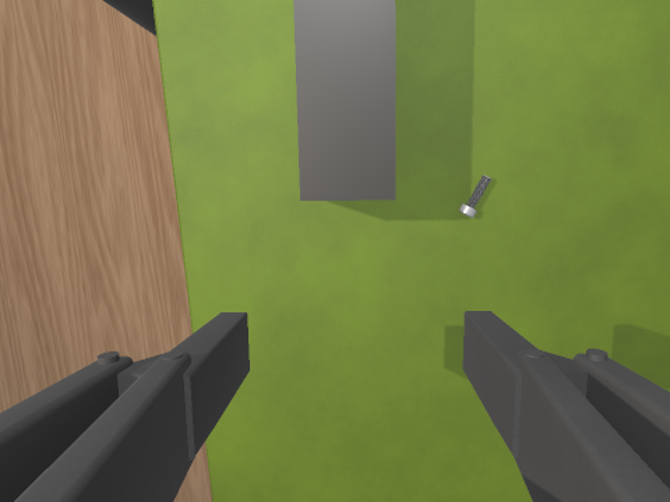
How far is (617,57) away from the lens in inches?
9.20

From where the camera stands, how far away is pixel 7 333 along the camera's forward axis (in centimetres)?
122.3

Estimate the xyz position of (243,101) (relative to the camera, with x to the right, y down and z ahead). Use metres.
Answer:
(-0.053, -0.089, 0.261)

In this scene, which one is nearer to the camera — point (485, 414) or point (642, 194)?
point (642, 194)

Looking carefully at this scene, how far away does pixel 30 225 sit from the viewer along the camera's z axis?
3.845 ft

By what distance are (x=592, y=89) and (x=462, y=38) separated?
0.260 ft

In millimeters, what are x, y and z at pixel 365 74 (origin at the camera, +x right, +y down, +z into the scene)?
(14, -80, 197)

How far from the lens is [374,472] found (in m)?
0.28

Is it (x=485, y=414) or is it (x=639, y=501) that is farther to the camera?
(x=485, y=414)

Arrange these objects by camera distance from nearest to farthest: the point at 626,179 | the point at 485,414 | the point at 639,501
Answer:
the point at 639,501 → the point at 626,179 → the point at 485,414

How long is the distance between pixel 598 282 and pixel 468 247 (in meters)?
0.08

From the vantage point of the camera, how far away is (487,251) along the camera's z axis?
25.7 centimetres

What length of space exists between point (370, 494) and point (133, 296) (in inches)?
40.75

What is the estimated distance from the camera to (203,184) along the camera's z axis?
0.27 metres

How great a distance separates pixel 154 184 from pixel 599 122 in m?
1.07

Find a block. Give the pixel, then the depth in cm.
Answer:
(346,99), 19.9 cm

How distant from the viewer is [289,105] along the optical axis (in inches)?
10.17

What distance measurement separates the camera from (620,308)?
25.2 centimetres

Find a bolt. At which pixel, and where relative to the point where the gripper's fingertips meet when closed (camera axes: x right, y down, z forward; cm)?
(475,197), offset (7.4, -6.3, 9.5)
